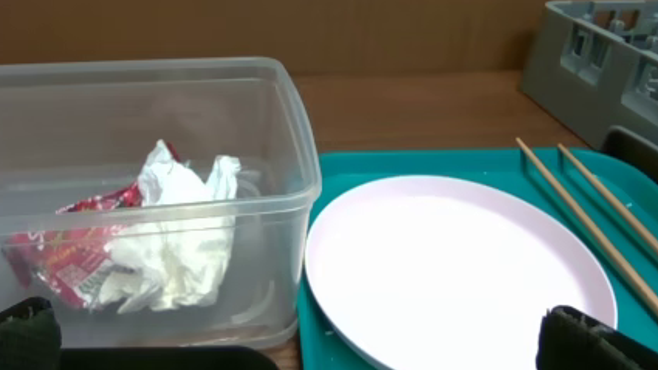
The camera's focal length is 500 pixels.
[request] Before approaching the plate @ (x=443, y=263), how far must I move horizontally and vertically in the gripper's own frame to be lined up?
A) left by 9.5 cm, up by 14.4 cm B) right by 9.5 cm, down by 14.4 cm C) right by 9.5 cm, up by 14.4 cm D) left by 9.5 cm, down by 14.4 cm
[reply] B
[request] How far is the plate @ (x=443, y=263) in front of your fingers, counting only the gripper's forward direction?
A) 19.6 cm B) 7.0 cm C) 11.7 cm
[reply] A
